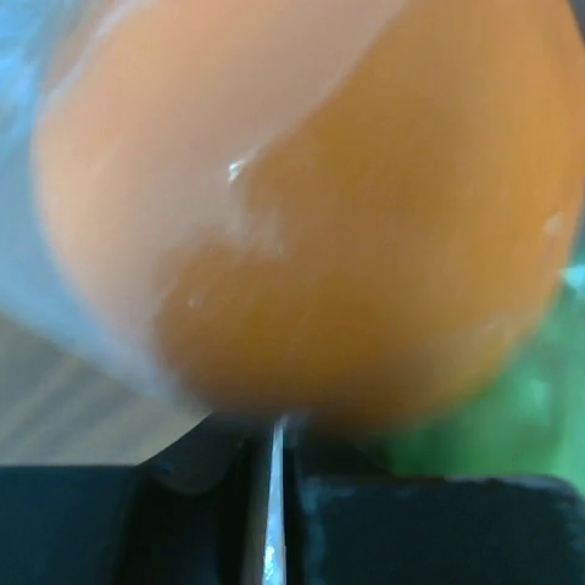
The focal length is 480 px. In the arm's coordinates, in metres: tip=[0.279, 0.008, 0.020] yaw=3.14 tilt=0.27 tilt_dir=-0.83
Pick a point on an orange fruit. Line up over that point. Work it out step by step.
Orange fruit: pixel (312, 204)
Spot straight below the gripper: (285, 353)
Error right in the image ≈ 0.014 m
Error up in the image ≈ 0.073 m
Image right, in the arm's axes = (cos(yaw), sin(yaw)) = (cos(3.14), sin(3.14)) = (-1.000, 0.002)
Image up, in the arm's axes = (-sin(yaw), cos(yaw)) = (-0.002, -1.000)
Move = error right × image right + error up × image up = 0.014 × (-1.000, 0.002) + 0.073 × (-0.002, -1.000) = (-0.014, -0.073) m
Target = tip + move = (0.279, 0.008) + (-0.014, -0.073) = (0.265, -0.065) m
Distance to move = √((-0.014)² + (-0.073)²) = 0.074 m
Lined up before moving (within 0.02 m)? 0.074 ≥ 0.02, so no
